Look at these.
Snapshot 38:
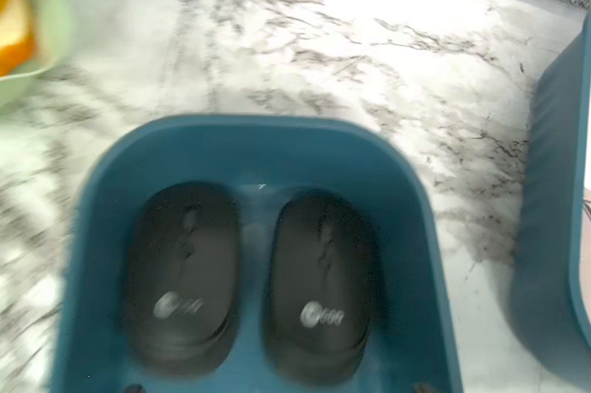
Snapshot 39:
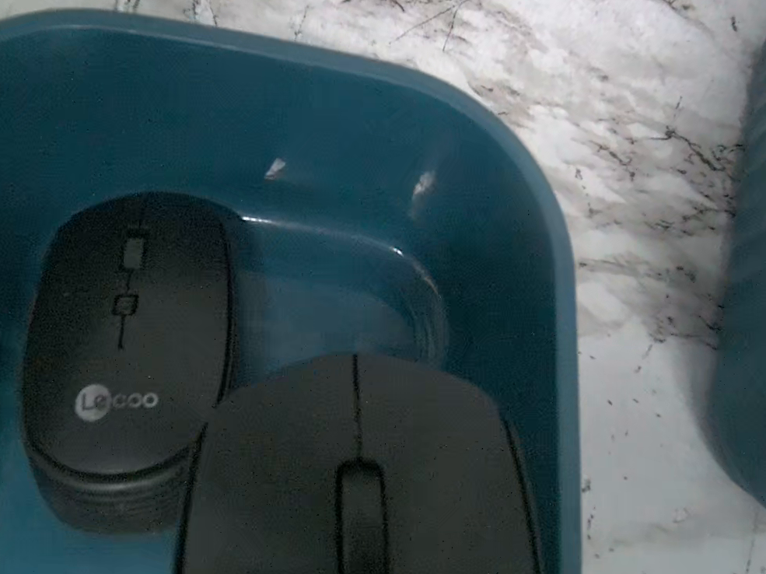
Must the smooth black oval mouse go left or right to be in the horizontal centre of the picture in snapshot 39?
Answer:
right
